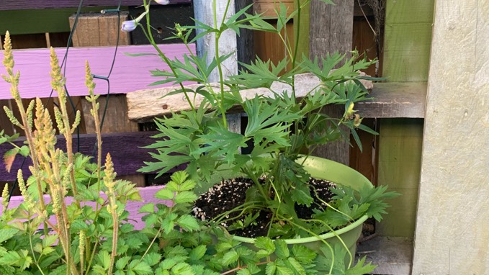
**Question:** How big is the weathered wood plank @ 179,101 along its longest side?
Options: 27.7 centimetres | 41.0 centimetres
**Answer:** 41.0 centimetres

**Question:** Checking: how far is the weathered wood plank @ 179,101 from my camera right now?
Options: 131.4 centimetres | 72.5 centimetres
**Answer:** 131.4 centimetres

